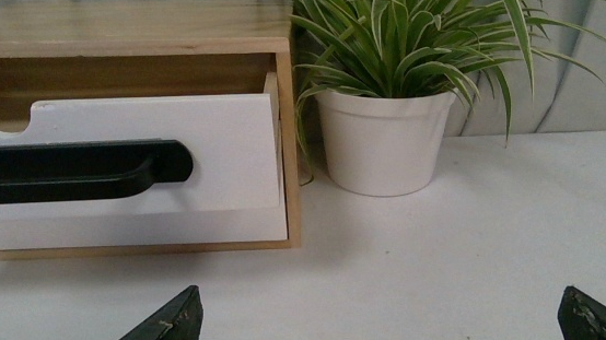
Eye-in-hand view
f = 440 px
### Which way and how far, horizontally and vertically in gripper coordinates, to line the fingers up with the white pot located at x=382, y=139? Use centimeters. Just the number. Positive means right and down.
[4.1, 11.4]

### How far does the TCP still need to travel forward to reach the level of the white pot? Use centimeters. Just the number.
37.2

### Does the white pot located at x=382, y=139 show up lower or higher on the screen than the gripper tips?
higher

